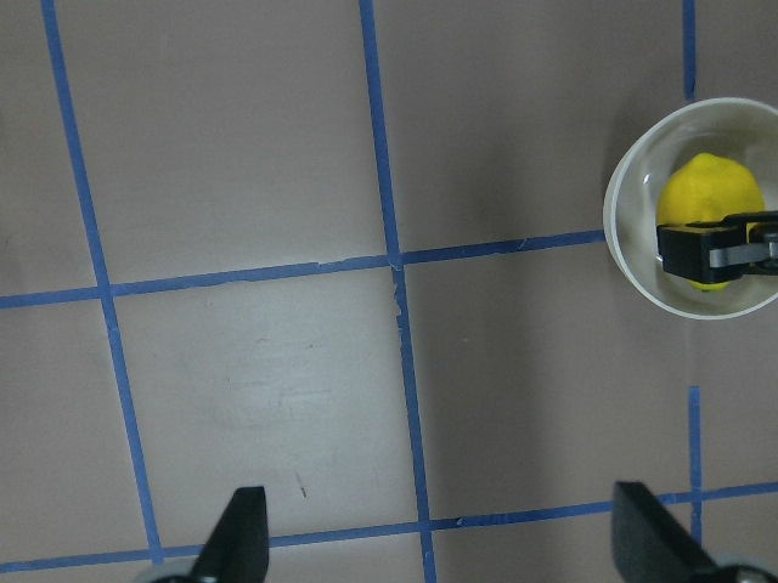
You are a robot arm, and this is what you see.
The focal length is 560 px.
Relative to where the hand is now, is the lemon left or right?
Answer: right
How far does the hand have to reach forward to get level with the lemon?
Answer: 0.242 m
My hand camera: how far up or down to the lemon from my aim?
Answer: up by 0.104 m
